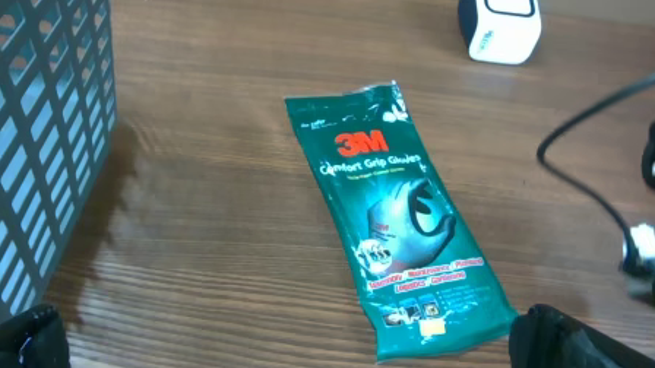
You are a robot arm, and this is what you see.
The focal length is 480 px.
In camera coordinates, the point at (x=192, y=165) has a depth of 464 mm.
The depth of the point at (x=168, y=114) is 496 mm.
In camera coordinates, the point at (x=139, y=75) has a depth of 523 mm.
